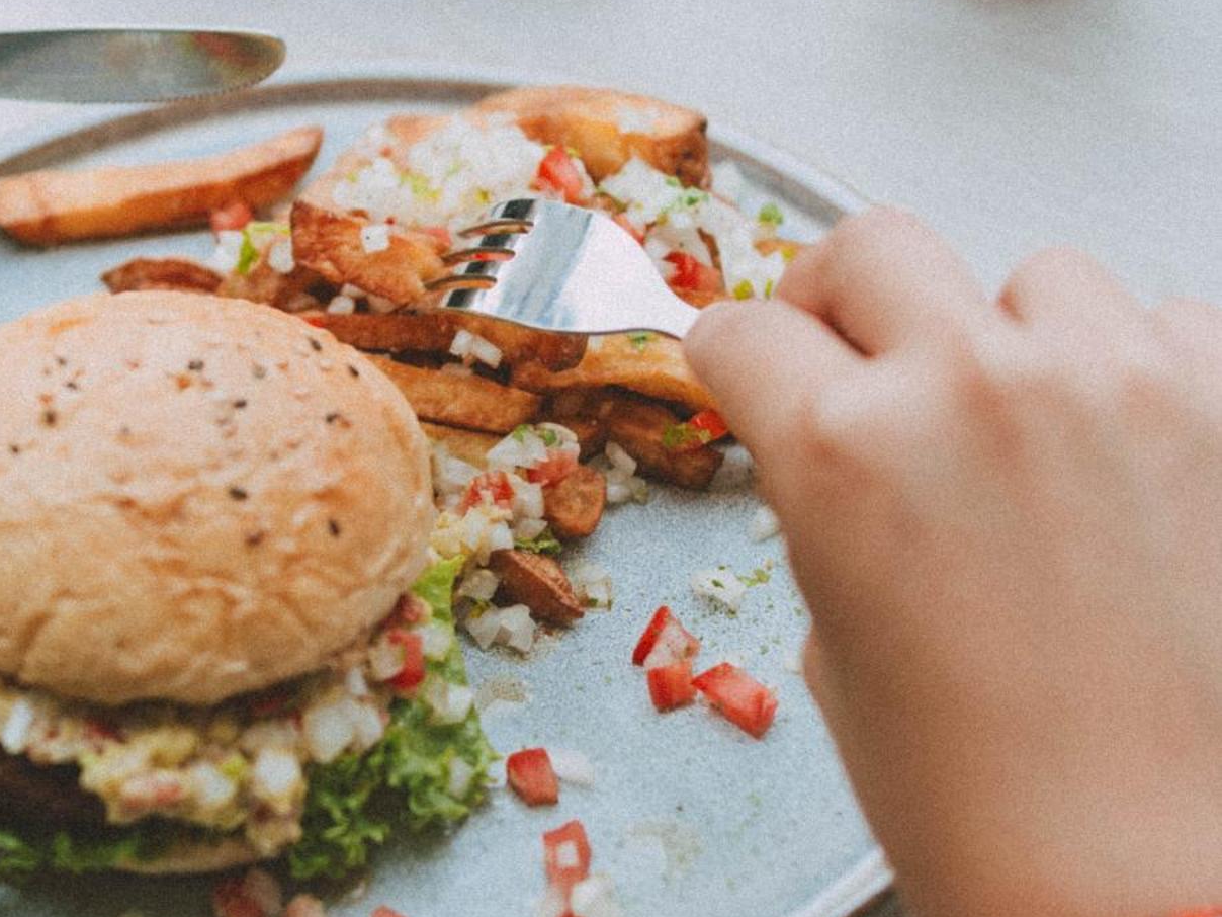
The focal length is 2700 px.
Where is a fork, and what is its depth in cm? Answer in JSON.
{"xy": [558, 272], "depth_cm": 57.5}
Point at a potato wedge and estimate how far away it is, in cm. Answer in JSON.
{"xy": [146, 191], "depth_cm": 63.1}
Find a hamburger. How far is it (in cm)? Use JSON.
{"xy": [166, 598], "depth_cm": 49.7}
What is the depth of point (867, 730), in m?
0.44
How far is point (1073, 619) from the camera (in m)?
0.43
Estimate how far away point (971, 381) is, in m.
0.44
